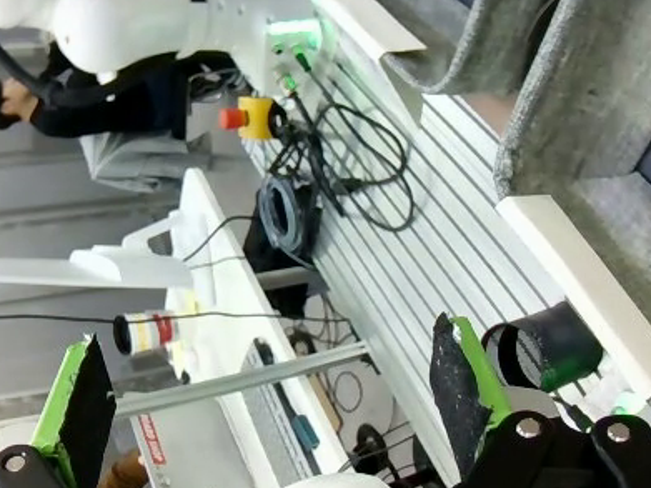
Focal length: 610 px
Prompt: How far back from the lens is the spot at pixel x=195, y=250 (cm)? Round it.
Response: 108

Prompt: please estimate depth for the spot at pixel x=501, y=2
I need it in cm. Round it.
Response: 36

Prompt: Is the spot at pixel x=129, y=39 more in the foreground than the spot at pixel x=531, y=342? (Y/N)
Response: N

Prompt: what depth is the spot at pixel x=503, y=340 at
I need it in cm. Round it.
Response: 50

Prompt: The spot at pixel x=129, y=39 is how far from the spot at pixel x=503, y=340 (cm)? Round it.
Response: 58

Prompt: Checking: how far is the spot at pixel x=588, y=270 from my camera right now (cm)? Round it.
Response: 26

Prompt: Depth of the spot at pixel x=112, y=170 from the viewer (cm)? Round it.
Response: 246

